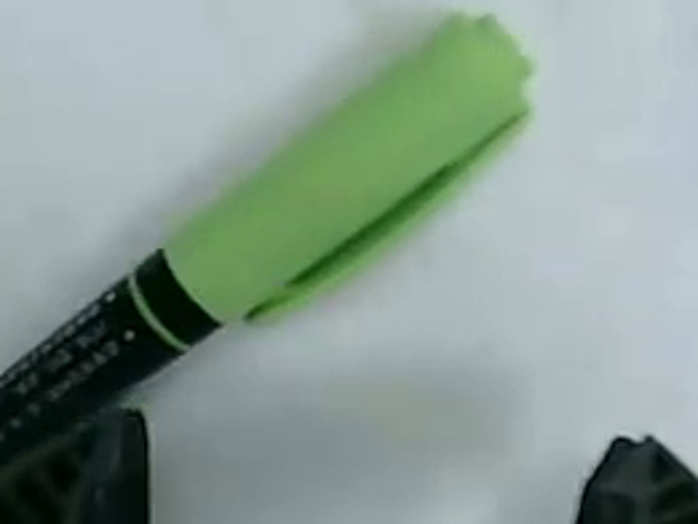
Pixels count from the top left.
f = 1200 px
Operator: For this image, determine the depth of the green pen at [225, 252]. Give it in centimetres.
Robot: 13.3 cm
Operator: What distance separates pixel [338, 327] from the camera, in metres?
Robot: 0.140 m
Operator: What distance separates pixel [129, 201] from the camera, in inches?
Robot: 5.3 in
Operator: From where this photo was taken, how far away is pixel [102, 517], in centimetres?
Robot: 12.1 cm
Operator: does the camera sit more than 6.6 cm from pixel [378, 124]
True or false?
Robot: True
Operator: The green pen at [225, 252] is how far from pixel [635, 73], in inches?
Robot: 1.8 in
